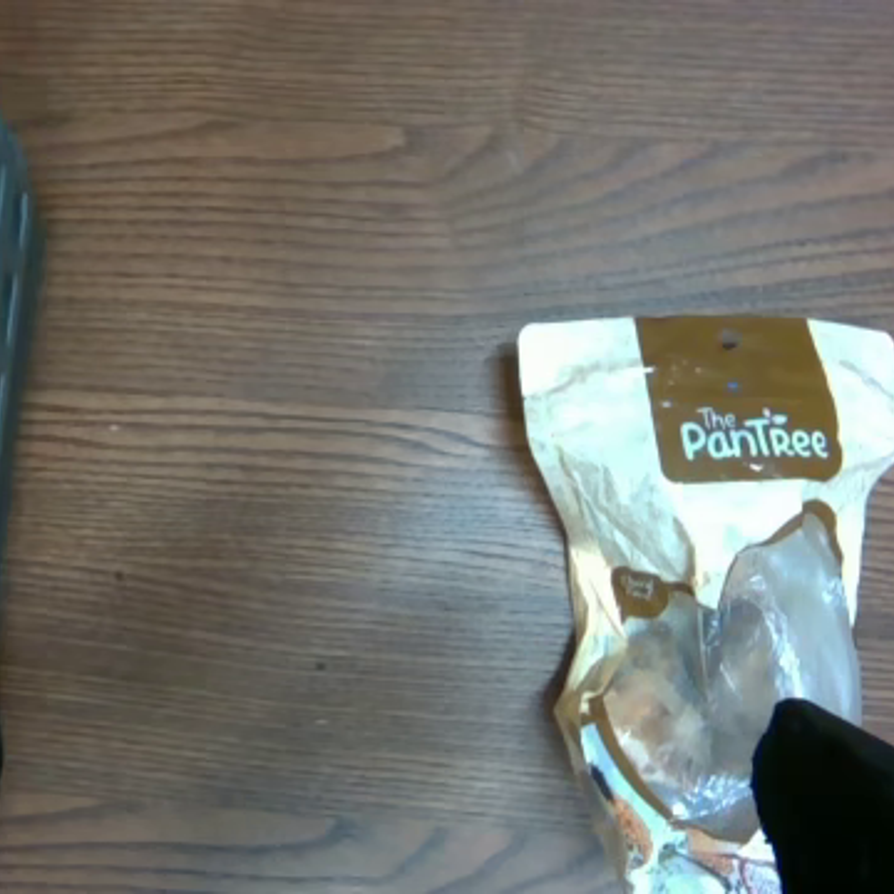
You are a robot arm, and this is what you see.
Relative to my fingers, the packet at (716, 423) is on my right.
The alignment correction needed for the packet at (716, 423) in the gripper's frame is 12.5 cm right and 4.6 cm down.
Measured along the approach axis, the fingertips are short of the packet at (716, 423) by 19.2 cm.
